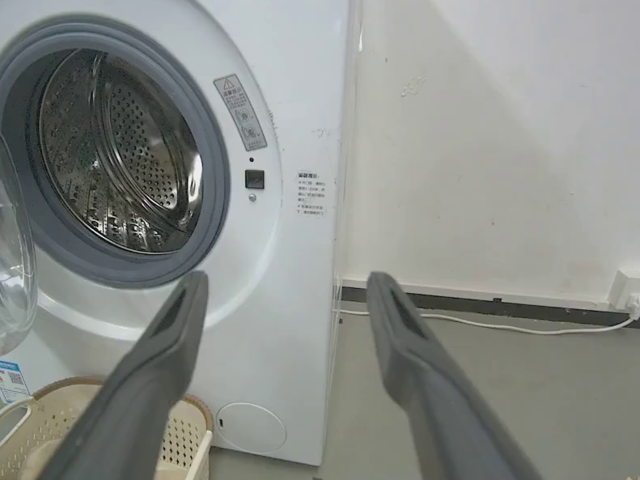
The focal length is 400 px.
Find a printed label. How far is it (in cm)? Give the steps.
Pixel: (230, 87)
Endpoints: (224, 76), (259, 148)
Size in the image = √((259 - 224)² + (148 - 76)²) = 80 px
Physical size ≈ 8.2 cm
Distance from the camera = focal length × physical size / size in the image = 400 × 8.2 / 80 = 41.0 cm
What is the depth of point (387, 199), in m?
0.948
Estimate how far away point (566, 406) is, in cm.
74.8
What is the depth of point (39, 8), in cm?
42.7
